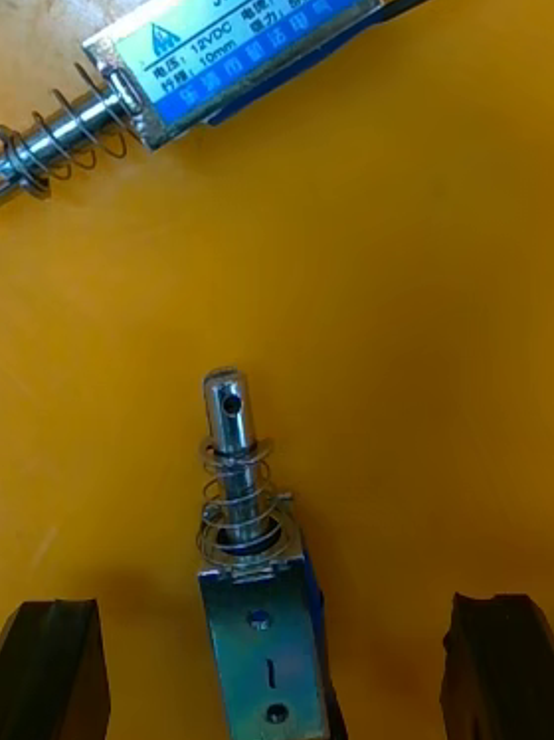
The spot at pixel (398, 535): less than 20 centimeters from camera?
yes
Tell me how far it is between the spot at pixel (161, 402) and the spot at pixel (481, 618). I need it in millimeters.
roughly 49 millimeters
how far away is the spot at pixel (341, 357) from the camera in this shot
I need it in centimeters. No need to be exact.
Somewhere near 11 centimeters.
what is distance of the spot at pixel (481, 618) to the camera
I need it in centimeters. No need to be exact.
Estimated at 10 centimeters.
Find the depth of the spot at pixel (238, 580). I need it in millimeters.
That's 100 millimeters.
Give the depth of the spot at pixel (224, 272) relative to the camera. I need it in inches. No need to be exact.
About 4 inches.
